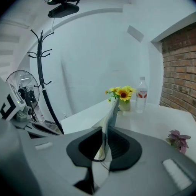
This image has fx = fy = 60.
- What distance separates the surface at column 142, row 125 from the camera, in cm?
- Approximately 22.4 centimetres.
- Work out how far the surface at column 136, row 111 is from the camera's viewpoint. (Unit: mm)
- Roughly 334 millimetres from the viewpoint.
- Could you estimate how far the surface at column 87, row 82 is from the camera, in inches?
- Estimated at 31.5 inches.
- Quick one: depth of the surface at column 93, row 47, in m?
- Roughly 0.630 metres.
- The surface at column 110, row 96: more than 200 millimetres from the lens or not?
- yes
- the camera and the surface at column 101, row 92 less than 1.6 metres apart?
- yes
